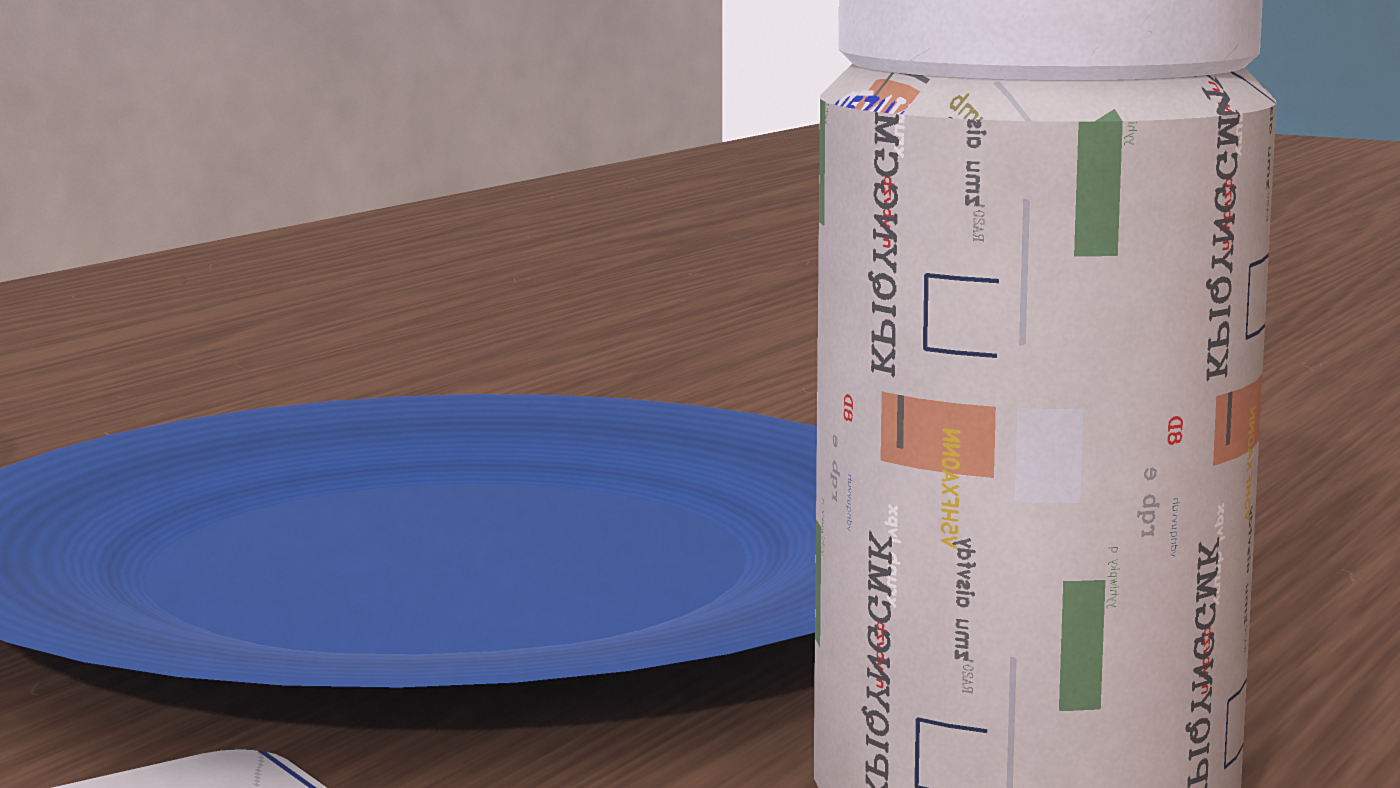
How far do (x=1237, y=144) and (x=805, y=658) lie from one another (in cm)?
15.2

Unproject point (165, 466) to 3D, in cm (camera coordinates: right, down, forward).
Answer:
(-11.8, 1.6, 52.0)

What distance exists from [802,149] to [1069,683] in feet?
2.941

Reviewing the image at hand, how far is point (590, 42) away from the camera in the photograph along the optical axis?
1331 millimetres

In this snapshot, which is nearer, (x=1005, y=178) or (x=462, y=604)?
(x=1005, y=178)

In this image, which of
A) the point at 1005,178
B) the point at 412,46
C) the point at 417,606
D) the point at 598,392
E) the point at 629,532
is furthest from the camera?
the point at 412,46

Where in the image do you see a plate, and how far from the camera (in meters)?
(415, 541), 0.488 meters

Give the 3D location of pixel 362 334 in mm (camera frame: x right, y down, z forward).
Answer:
(-105, -19, 734)

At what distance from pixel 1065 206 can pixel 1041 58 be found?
2.0 cm

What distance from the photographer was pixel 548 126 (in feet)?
4.283

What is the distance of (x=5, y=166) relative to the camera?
0.976 m

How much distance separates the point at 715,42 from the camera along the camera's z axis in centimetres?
144.7

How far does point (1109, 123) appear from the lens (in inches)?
12.16

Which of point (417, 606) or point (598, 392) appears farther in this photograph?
point (598, 392)

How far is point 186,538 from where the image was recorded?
49.0cm

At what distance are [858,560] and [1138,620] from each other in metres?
0.040

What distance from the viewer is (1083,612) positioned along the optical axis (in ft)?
1.061

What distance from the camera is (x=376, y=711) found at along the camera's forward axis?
40.8 cm
